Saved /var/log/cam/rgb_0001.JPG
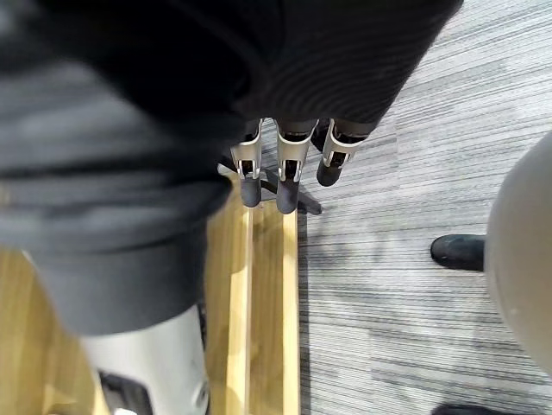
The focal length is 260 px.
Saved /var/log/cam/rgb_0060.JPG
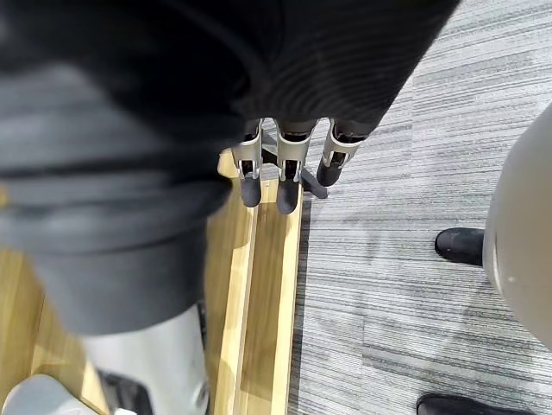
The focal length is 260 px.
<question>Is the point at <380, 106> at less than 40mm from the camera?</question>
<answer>no</answer>
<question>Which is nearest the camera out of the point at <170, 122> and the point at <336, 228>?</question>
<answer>the point at <170, 122></answer>
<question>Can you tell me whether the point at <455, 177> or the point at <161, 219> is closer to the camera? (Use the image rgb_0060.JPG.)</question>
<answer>the point at <161, 219></answer>
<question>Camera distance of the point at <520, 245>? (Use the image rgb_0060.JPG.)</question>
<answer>about 153mm</answer>
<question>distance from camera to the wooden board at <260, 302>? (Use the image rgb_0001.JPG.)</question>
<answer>about 583mm</answer>
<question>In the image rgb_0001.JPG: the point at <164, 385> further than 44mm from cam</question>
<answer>yes</answer>
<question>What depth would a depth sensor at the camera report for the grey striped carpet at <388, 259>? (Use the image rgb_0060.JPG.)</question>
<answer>about 564mm</answer>
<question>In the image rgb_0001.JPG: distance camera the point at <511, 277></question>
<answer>about 182mm</answer>
